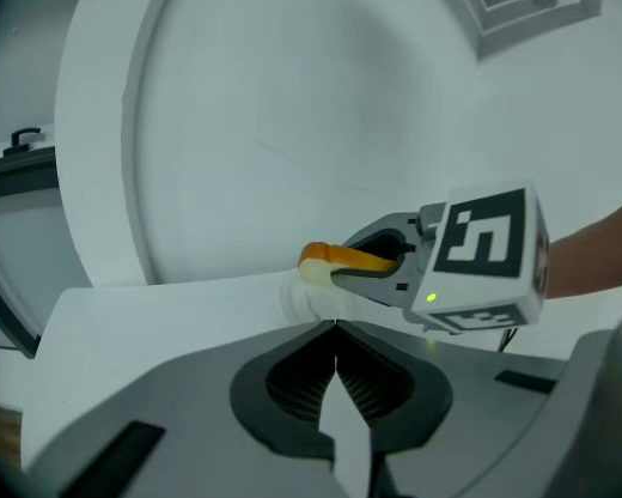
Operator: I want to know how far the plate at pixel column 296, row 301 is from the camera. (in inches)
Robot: Somewhere near 11.4 inches.
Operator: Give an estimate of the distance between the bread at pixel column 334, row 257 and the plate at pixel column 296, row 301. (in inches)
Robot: 5.1 inches or so.
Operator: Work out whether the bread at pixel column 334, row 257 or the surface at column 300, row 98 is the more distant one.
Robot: The surface at column 300, row 98, it's more distant.
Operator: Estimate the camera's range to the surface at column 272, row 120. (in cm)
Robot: Somewhere near 24.9 centimetres.
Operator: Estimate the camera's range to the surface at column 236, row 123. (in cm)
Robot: About 23.0 centimetres.
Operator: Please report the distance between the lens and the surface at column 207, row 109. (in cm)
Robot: 20.0 centimetres from the camera.
